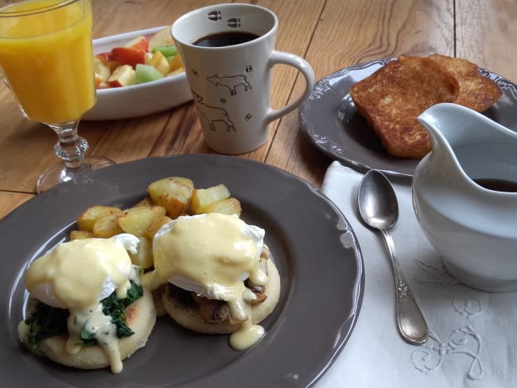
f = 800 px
Camera-to-eggs benedict at [88, 304] range?
Answer:
19.4 inches.
Tell me the distance from the viewpoint to the silver spoon.
Answer:
22.3 inches.
Please tell me whether the slice of french toast at [403, 102] or the roasted potato cube at [139, 219] is farther from the camera.
Answer:
The slice of french toast.
